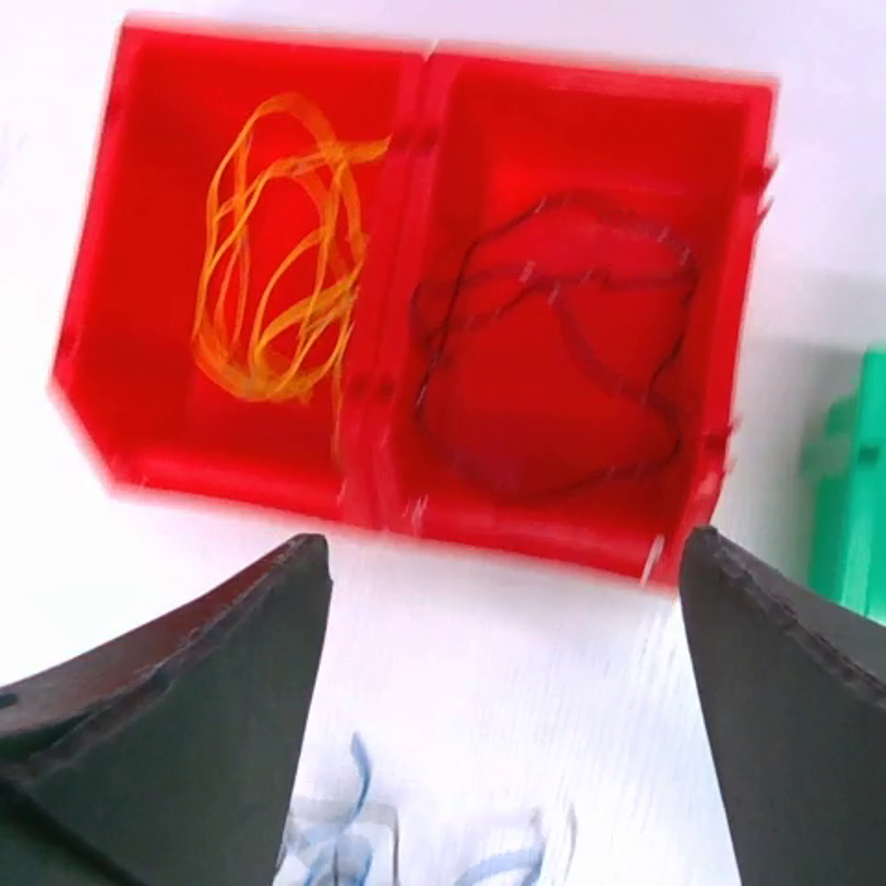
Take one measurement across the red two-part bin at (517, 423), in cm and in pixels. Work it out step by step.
True span ≈ 23.7 cm
Opposite edges: (85, 224), (739, 338)
Span in pixels = √((739 - 85)² + (338 - 224)²) = 664 px
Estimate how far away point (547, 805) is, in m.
0.34
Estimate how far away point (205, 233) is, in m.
0.35
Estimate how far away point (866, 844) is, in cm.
7.3
